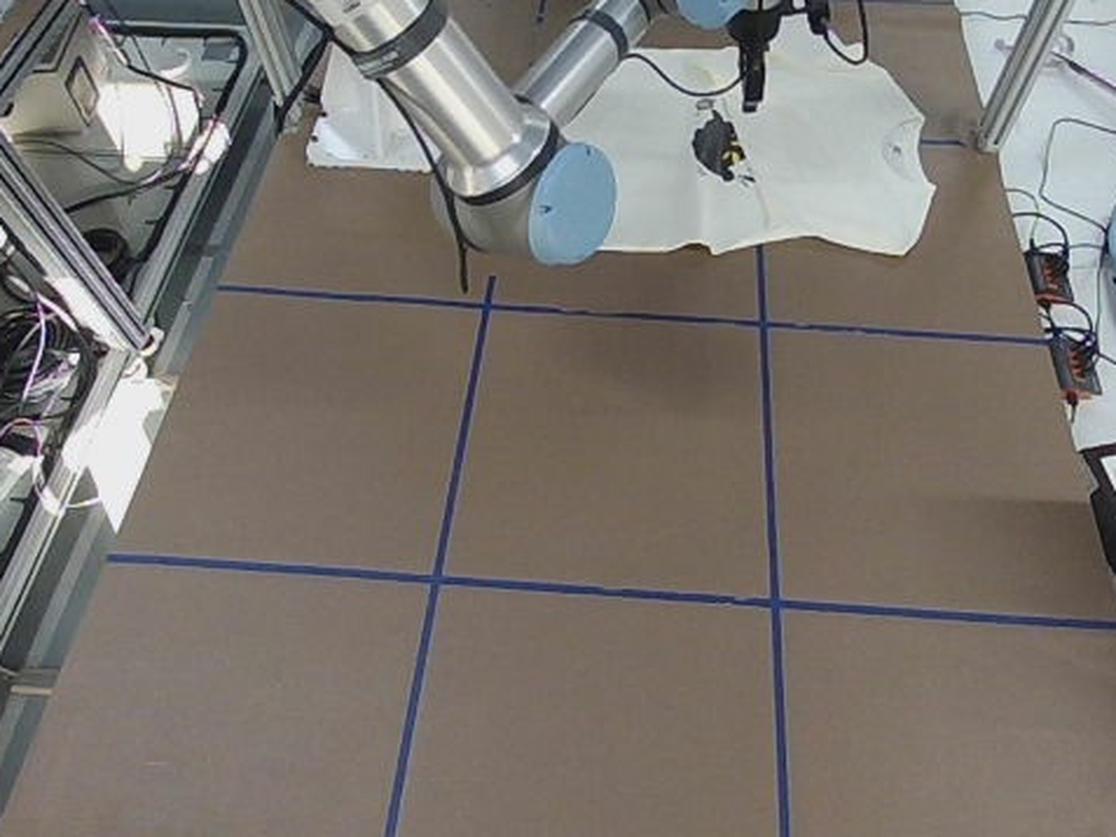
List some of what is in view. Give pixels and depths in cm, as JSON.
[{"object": "cable bundle under frame", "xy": [3, 393], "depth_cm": 195.6}, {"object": "small relay circuit board", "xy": [1049, 272], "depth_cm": 137.3}, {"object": "aluminium side frame", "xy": [40, 248], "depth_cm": 175.2}]
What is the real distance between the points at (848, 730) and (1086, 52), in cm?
150.2
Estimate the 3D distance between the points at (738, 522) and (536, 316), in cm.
40.8
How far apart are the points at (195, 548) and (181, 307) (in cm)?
143.9
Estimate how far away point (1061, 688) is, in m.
0.952
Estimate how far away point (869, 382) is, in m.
1.184
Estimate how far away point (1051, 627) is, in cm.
98.6
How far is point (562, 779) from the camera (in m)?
0.899
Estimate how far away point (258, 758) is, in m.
0.911
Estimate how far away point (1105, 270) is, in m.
1.422
